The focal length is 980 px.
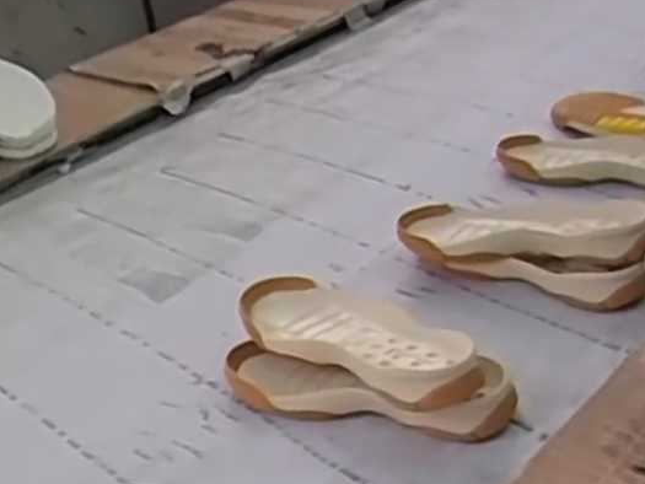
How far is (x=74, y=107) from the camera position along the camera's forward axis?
1377 millimetres

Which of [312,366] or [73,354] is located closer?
[312,366]

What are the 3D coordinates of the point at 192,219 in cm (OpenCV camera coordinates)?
(-15.2, -2.6, 116.1)

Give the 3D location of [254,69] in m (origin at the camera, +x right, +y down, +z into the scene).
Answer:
(-0.104, -0.265, 1.543)

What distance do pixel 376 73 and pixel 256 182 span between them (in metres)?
0.358

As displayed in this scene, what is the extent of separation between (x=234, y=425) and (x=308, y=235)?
317 millimetres

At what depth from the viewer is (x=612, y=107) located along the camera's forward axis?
1.212 m

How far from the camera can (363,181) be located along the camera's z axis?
1200 millimetres

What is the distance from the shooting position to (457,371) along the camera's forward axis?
0.737 meters

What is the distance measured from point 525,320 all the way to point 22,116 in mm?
750

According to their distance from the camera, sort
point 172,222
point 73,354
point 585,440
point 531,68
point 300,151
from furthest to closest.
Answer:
point 531,68 > point 300,151 > point 172,222 > point 73,354 > point 585,440

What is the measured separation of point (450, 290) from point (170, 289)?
0.294m

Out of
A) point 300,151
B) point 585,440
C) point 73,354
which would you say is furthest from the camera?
point 300,151

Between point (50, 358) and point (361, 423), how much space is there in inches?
12.95

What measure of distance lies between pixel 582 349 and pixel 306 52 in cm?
88.2

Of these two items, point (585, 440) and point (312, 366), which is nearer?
point (585, 440)

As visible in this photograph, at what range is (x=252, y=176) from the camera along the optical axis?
4.102ft

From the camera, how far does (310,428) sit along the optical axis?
2.625 ft

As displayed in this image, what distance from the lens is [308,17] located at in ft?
5.469

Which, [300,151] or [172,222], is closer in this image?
[172,222]

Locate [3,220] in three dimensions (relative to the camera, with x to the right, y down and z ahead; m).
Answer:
(-0.390, -0.025, 1.221)

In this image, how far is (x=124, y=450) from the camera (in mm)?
802

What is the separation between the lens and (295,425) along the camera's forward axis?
2.637 ft
